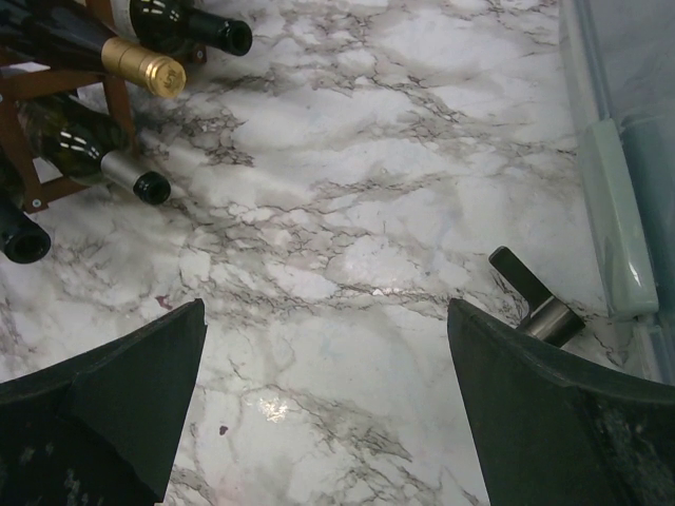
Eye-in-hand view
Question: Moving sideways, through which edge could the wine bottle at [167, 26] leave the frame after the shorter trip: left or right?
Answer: left

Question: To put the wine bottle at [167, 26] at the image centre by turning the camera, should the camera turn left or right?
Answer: left

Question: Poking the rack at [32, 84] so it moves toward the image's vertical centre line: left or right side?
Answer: left

